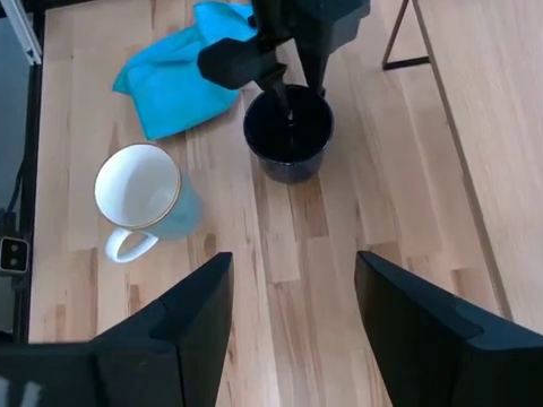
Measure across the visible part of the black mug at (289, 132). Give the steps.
Real span ≈ 9.6 cm
Edge pixels: (245, 116), (325, 146)
Apparent span = √((325 - 245)² + (146 - 116)²) = 85 px
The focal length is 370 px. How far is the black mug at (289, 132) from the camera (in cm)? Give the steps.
Depth = focal length × real span / apparent span = 370 × 9.6 / 85 = 41.8 cm
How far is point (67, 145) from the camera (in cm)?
54.9
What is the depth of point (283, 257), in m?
0.47
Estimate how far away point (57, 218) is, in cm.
51.7
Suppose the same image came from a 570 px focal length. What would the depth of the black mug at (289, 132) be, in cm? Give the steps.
Depth = focal length × real span / apparent span = 570 × 9.6 / 85 = 64.4 cm
